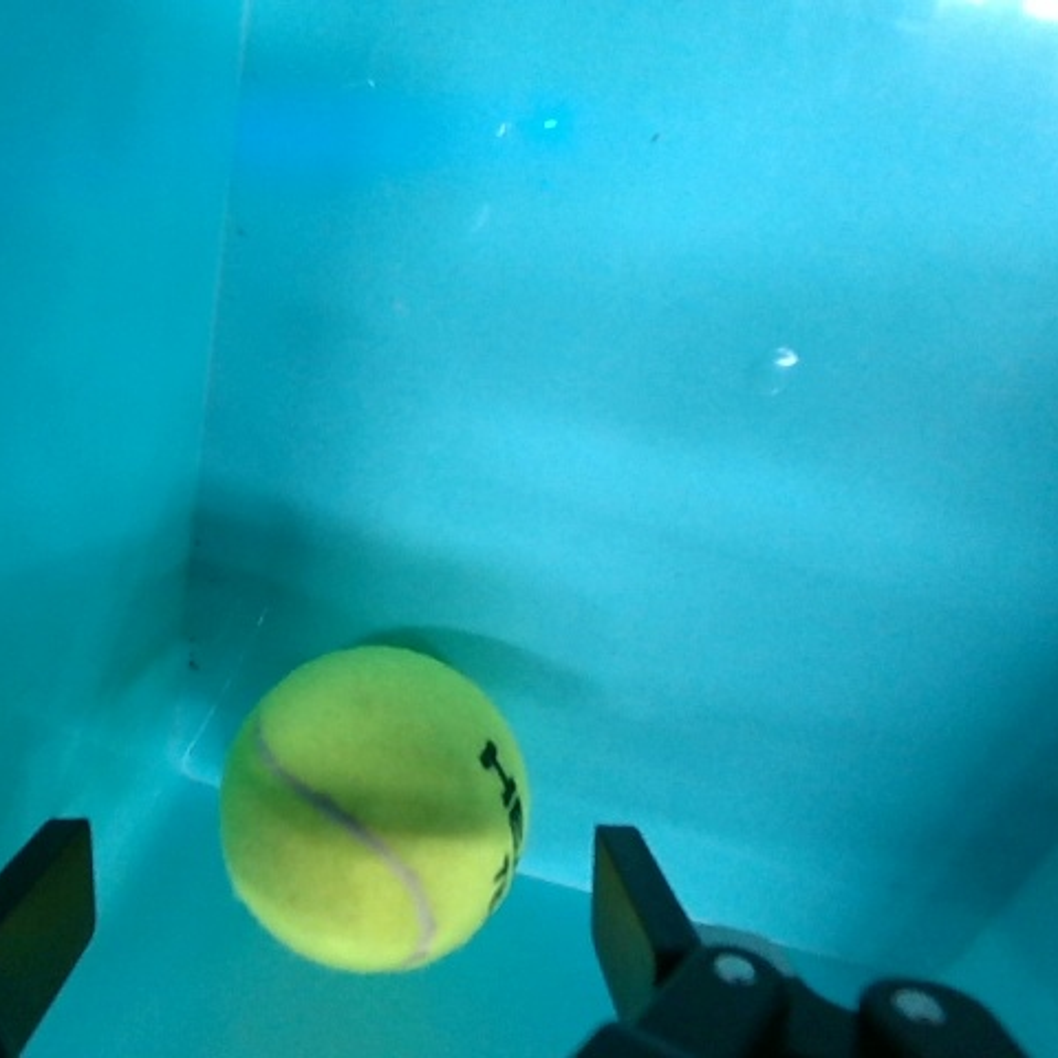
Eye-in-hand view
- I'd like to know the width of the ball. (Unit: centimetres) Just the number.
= 6.3
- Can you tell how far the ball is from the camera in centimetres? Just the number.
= 16.4
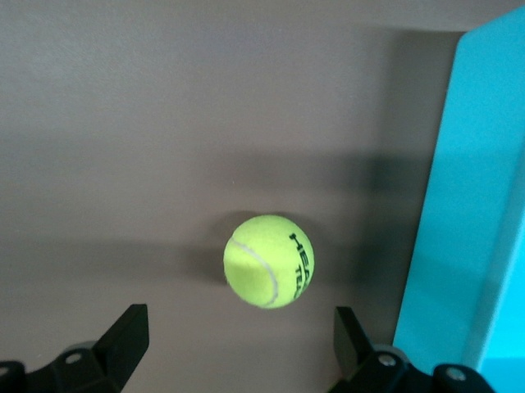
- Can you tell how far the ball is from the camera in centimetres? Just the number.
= 19.5
